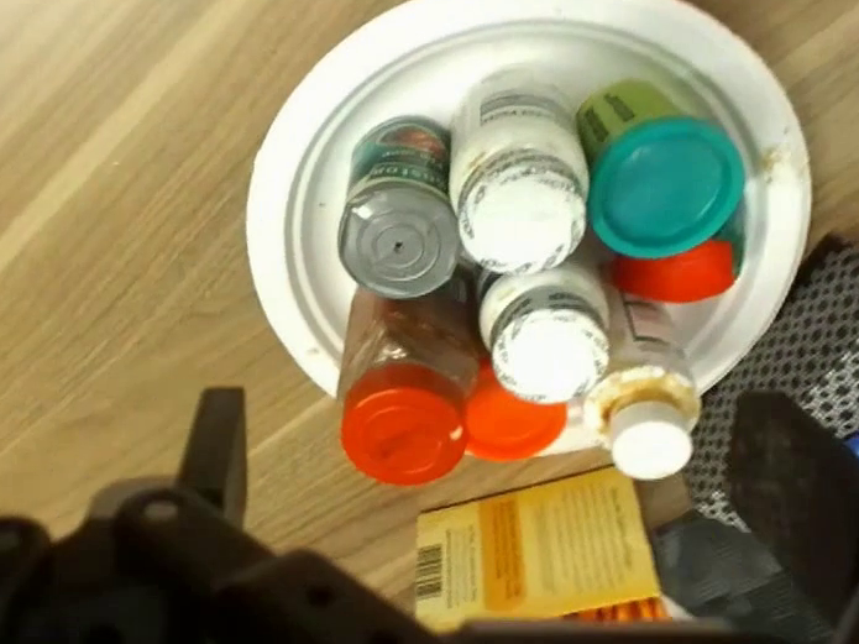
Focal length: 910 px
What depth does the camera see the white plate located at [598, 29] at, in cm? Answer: Maybe 31.5 cm.
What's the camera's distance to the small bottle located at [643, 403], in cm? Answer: Its depth is about 31.8 cm.
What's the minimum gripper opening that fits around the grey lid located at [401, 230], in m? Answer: Approximately 0.041 m.
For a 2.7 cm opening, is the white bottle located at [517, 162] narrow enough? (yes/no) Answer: no
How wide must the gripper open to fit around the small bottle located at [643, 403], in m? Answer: My estimate is 0.035 m.
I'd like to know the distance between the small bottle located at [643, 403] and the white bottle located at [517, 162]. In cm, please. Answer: They're about 9.9 cm apart.
